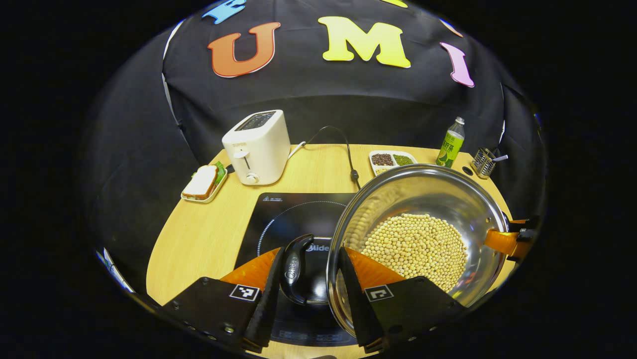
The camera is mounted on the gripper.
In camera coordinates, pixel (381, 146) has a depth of 53.1 cm.
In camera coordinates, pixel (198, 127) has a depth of 55.3 cm.
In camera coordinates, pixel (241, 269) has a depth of 9.4 cm.
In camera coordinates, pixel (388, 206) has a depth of 20.2 cm.
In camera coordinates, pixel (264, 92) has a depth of 48.1 cm.
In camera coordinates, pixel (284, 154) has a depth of 46.5 cm.
